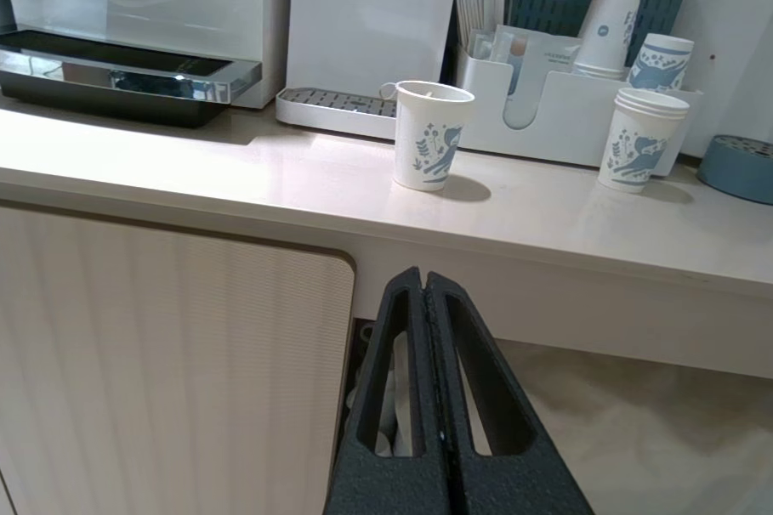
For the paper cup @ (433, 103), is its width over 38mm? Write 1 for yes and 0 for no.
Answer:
1
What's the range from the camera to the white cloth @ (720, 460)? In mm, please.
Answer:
That's 741mm.
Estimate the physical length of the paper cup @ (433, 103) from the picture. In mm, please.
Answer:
My estimate is 106mm.
